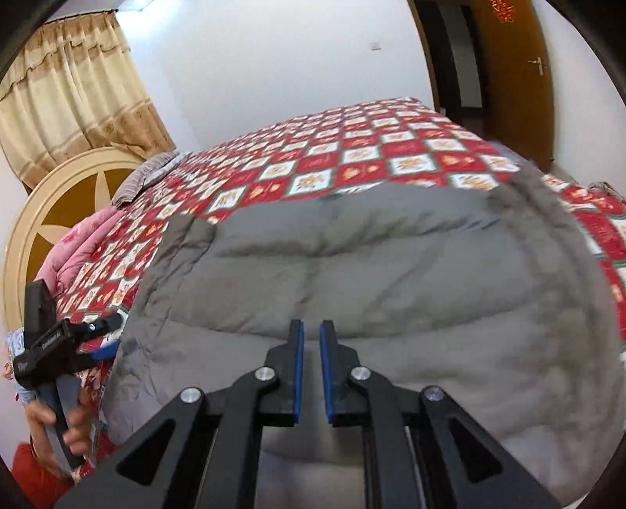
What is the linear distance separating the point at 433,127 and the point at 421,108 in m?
0.350

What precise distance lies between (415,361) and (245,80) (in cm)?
235.0

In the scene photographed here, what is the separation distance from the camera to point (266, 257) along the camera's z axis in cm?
23.6

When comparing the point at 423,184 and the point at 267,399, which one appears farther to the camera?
the point at 423,184

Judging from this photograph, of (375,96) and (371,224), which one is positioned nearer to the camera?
(371,224)

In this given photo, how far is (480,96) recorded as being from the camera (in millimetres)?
2211

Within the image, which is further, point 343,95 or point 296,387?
point 343,95

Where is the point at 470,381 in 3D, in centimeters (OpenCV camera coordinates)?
(9.5, 6.4, 10.7)

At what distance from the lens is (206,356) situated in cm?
17.4

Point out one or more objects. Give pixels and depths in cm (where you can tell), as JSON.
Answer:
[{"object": "pink blanket", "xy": [78, 251]}, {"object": "grey padded jacket", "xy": [376, 298], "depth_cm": 16.7}, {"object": "round headboard", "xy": [51, 208]}, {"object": "wooden door", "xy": [517, 78]}]

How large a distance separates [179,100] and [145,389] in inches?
102.69

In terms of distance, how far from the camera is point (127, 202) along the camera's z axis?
1109 millimetres

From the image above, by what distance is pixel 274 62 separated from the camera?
1.480 meters

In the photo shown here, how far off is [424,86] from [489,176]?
6.594ft

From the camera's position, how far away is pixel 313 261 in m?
0.217

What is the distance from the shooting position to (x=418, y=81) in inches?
56.69

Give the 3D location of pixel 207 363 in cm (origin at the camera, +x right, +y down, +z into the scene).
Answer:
(-7.7, 7.2, 16.8)

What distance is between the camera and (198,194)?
0.600m
